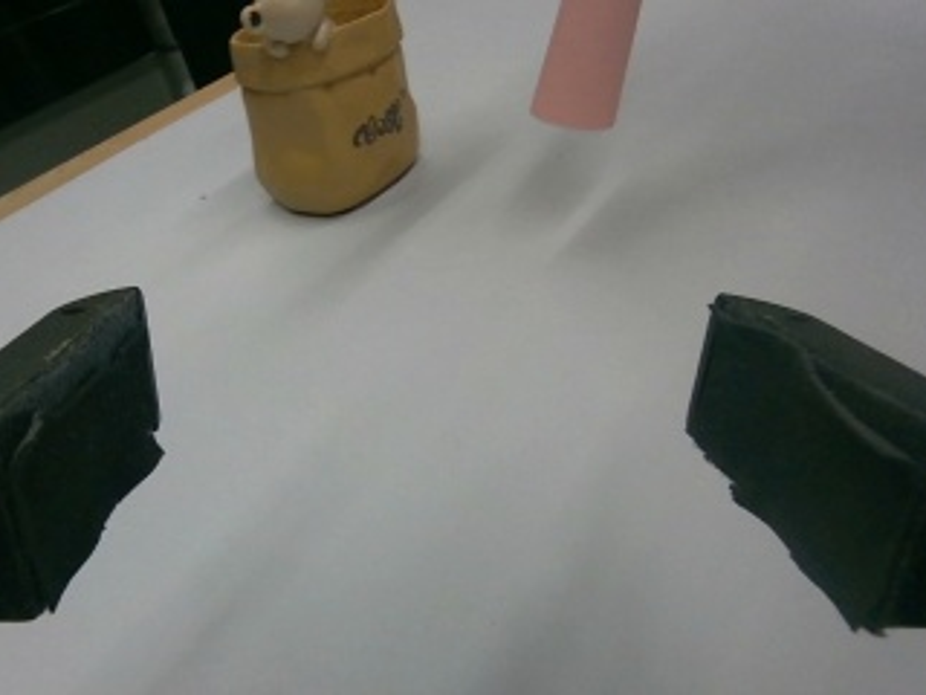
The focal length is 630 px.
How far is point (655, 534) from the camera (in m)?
0.152
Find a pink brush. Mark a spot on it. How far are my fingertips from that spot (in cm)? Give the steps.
Where the fingertips would meet: at (435, 358), depth ≈ 11.2 cm
Pink brush: at (577, 97), depth ≈ 22.5 cm
Ahead = object depth − fingertip depth = 22.5 − 11.2 = 11.3 cm
Right of the fingertips ≈ 6.1 cm
Down from the fingertips ≈ -9.2 cm
Distance = √(ahead² + right² + down²) = √(11.3² + 6.1² + (-9.2)²) = 15.8 cm
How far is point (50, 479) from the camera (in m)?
0.073
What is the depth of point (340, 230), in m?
0.290
